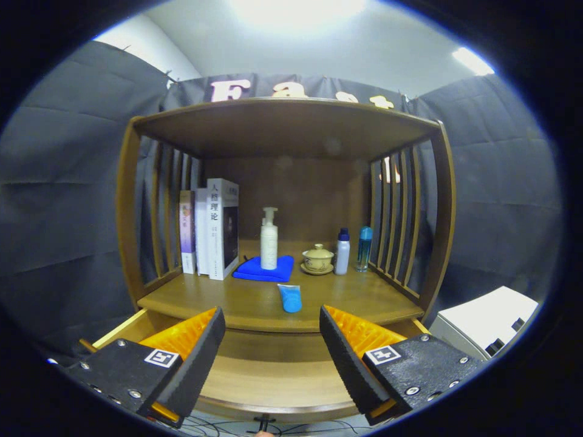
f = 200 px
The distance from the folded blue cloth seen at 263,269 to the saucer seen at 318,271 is 5.5 inches.
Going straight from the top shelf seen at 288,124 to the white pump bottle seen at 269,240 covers 12.3 inches.
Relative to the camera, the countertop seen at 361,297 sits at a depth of 14.0 inches.
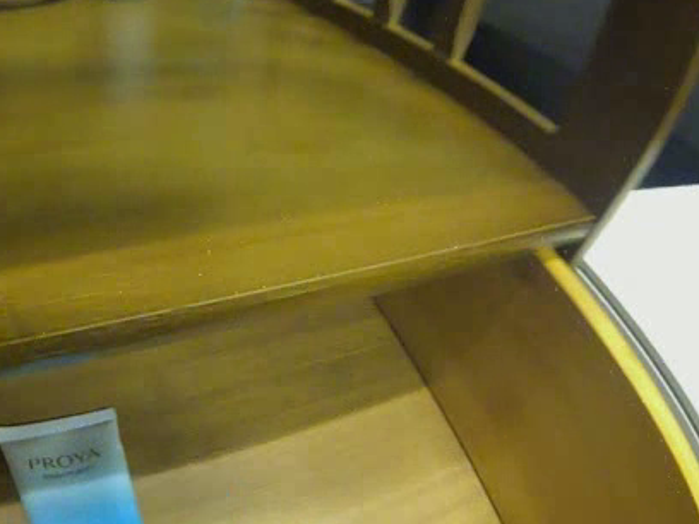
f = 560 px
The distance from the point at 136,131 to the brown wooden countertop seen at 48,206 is 1.9 inches.
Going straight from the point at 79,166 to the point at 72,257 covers 1.6 inches.
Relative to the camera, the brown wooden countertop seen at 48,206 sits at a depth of 4.9 inches.
